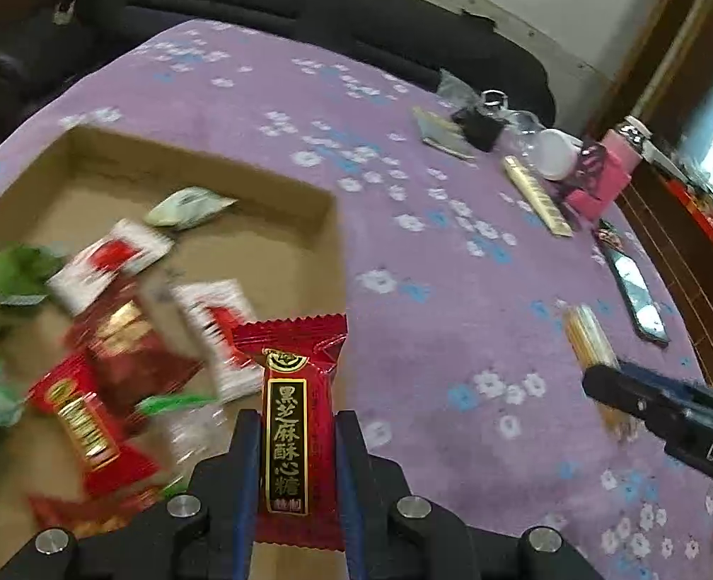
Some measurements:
Of the black clip at (477, 127) and the red candy packet at (297, 410), the more remote from the camera is the black clip.
Of the phone at (632, 290) and the shallow cardboard box at (328, 219), the camera is farther from the phone.
The long yellow packet at (537, 194) is at a depth of 21.3 inches.
Between the yellow snack at (593, 346) and the black clip at (477, 127), the distance is 18.7 inches.
In this image, the depth of the yellow snack at (593, 346) is roughly 8.3 inches.
The direct distance between the shallow cardboard box at (328, 219) and the pink box at (608, 178) works out to 19.4 inches.
From the camera's viewpoint, the farther of the white jar at (554, 155) and point (400, 185) is the white jar at (554, 155).
